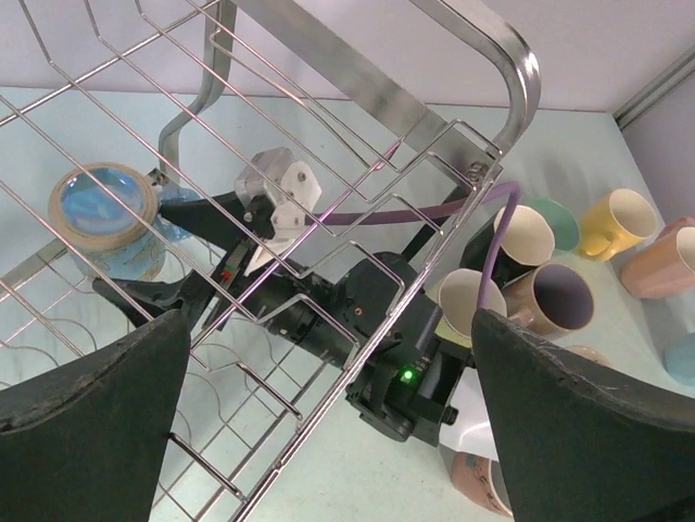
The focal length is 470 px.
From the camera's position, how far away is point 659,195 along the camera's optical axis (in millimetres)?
874

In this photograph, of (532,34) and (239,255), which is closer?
(239,255)

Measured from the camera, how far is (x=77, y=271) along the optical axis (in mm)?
465

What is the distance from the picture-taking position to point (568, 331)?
0.525 m

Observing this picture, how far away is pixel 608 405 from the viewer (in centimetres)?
7.5

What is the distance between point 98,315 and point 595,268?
0.691m

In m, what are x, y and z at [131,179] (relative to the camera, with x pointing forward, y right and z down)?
(0.399, -0.187, -0.070)

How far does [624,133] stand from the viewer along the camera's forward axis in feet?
3.028

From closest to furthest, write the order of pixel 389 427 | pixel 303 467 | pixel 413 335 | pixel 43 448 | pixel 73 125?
pixel 43 448 < pixel 413 335 < pixel 389 427 < pixel 303 467 < pixel 73 125

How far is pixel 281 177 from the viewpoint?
11.12 inches

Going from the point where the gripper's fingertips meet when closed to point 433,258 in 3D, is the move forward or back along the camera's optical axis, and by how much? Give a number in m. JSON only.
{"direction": "forward", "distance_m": 0.079}

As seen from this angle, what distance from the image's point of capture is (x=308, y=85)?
68.8cm

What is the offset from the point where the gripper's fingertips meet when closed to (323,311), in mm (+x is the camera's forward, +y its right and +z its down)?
(158, -12, 15)

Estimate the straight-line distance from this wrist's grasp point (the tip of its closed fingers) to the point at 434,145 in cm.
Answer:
13.3

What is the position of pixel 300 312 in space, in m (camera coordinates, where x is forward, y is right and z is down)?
(0.341, -0.035, 0.038)

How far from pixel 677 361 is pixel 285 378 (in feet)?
1.842

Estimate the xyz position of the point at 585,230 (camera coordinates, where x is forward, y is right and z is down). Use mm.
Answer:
(687, 349, -45)

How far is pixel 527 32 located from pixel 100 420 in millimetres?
752

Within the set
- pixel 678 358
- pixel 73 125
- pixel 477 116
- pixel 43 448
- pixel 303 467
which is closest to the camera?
pixel 43 448

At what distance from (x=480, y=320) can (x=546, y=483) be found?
5.3 centimetres

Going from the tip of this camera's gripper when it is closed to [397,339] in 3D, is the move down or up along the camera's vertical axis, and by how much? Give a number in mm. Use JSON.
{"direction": "down", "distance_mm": 31}

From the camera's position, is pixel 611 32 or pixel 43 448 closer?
pixel 43 448

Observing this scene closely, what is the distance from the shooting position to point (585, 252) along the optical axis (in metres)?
0.705

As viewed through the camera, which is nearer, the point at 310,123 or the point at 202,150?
the point at 202,150

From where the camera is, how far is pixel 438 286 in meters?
0.518

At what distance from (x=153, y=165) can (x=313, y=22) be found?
40.7cm

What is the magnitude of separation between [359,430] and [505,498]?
165 mm
